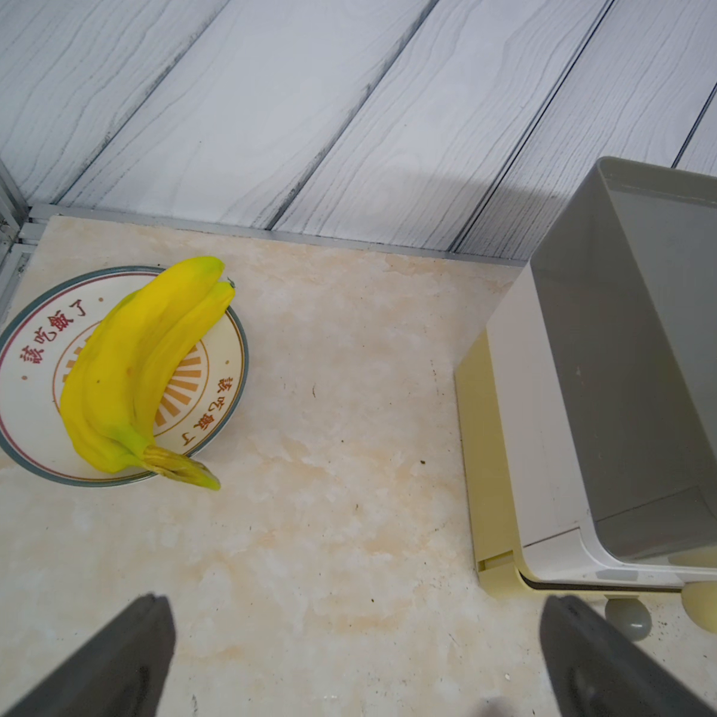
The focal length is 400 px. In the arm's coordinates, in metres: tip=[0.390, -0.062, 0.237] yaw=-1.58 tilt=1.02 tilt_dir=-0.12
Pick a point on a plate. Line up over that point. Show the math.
Plate: pixel (42, 342)
Where the gripper would land: (291, 629)
Error right in the image ≈ -0.224 m
Error up in the image ≈ 0.197 m
Image right, in the arm's axes = (cos(yaw), sin(yaw)) = (cos(-1.58), sin(-1.58)) = (-0.009, -1.000)
Image up, in the arm's axes = (-sin(yaw), cos(yaw)) = (1.000, -0.009)
Move = error right × image right + error up × image up = -0.224 × (-0.009, -1.000) + 0.197 × (1.000, -0.009) = (0.199, 0.222) m
Goal = tip + move = (0.390, -0.062) + (0.199, 0.222) = (0.589, 0.160) m
Length of the move = √(0.199² + 0.222²) = 0.298 m
Lined up before moving (within 0.02 m)? 0.298 ≥ 0.02, so no
